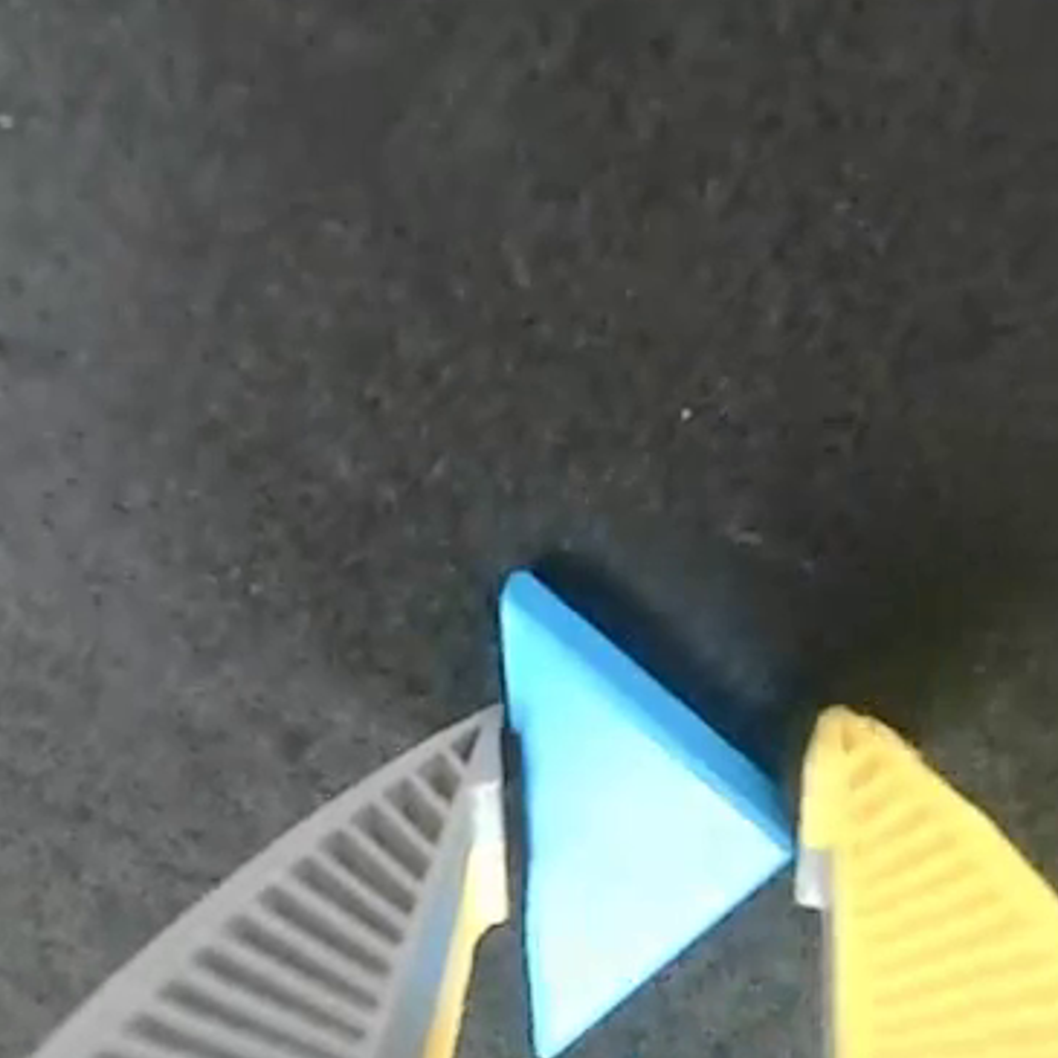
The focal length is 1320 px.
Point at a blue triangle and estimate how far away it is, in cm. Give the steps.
Pixel: (618, 830)
Edges: (529, 816), (772, 797)
Size in the image = sqrt((772 - 529)^2 + (816 - 797)^2) = 244 px
Physical size ≈ 2.0 cm
Distance = focal length * physical size / size in the image = 1320 * 2.0 / 244 = 10.8 cm
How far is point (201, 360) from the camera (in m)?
0.10
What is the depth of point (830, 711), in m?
0.11
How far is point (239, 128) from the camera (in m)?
0.09
